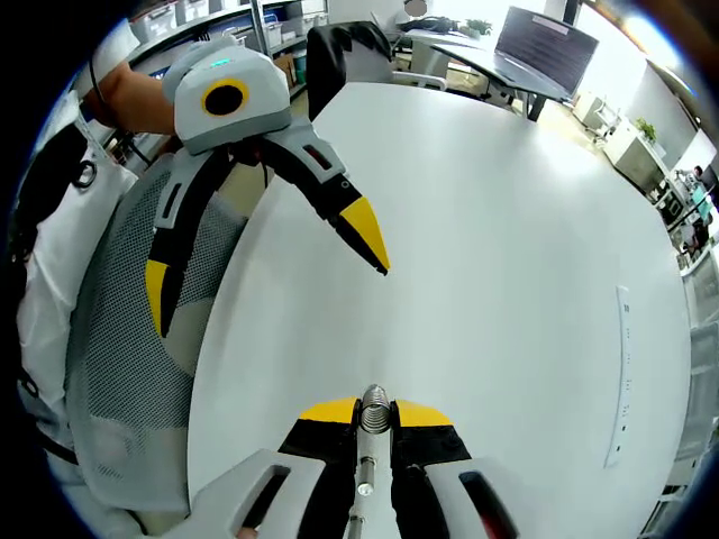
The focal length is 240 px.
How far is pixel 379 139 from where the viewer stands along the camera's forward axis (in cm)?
32.5

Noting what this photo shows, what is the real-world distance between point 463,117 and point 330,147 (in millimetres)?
397

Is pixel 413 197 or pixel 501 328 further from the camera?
pixel 413 197

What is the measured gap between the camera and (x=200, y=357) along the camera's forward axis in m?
0.211

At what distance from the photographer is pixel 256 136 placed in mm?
123

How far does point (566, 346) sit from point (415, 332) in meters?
0.196

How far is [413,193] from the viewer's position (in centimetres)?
28.1

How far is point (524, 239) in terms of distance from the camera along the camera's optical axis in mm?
258

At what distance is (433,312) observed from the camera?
22.8cm

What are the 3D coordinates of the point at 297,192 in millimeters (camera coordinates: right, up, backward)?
(-97, 125, -286)

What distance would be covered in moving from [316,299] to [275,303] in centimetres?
4.4

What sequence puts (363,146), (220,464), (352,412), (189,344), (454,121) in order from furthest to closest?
(454,121) → (363,146) → (189,344) → (220,464) → (352,412)

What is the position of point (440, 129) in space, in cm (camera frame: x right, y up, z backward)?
(12.3, 27.7, -33.9)

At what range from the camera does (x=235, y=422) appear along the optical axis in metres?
0.188

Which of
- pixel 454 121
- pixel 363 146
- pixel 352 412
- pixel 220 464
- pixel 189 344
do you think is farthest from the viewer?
pixel 454 121

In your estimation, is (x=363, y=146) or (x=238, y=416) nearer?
(x=238, y=416)

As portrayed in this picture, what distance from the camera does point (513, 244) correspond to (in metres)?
0.256

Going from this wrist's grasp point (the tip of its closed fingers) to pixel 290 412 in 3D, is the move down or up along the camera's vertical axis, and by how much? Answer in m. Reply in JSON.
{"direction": "down", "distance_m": 0.058}

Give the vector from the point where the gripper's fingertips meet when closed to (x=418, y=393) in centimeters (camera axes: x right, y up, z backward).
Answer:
(4.0, -3.6, -7.6)

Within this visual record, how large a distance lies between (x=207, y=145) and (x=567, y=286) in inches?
15.69

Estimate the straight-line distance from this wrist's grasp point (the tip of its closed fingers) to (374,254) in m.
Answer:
0.083

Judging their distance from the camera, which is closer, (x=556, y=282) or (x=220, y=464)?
(x=220, y=464)

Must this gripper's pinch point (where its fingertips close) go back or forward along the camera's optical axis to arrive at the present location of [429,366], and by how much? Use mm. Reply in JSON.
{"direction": "forward", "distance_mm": 84}

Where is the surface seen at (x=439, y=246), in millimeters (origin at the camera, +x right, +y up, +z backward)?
(76, 45, -254)

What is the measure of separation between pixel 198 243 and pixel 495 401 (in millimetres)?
378

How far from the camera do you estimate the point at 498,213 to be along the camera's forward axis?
27.2 cm

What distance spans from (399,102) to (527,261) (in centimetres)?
39.2
